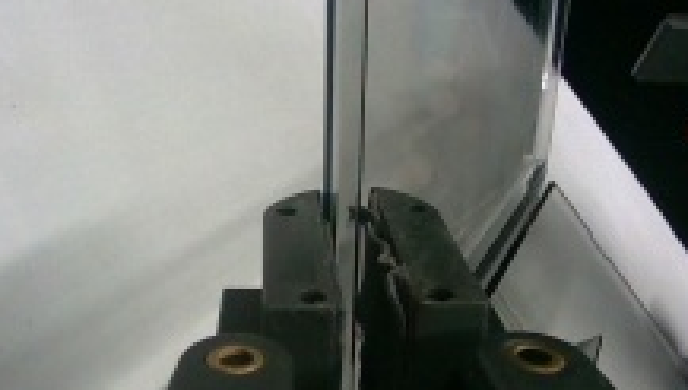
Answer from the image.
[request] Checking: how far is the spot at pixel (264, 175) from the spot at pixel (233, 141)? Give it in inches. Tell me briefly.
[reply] roughly 0.6 inches
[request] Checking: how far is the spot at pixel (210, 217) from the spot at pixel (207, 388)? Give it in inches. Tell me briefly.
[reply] roughly 4.9 inches
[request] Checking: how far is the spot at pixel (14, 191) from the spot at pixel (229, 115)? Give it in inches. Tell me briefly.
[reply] roughly 3.4 inches
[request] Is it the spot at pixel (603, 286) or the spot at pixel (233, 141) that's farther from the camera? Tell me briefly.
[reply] The spot at pixel (603, 286) is more distant.
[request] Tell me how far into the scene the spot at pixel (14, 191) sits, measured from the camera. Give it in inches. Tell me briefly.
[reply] 5.7 inches or so.
